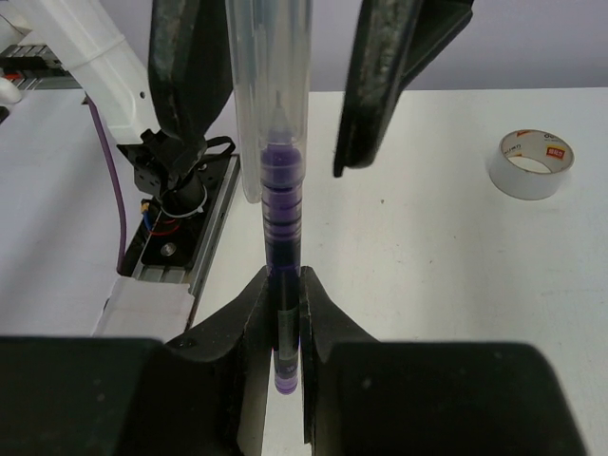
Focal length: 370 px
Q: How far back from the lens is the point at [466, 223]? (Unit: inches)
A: approx. 18.0 in
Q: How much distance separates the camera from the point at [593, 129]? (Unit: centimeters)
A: approx. 52.8 cm
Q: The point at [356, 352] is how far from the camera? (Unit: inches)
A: approx. 1.3 in
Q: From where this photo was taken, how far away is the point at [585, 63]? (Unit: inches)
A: approx. 23.7 in
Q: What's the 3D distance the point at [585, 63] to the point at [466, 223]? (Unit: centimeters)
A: approx. 39.8 cm
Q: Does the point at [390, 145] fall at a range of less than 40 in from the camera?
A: yes
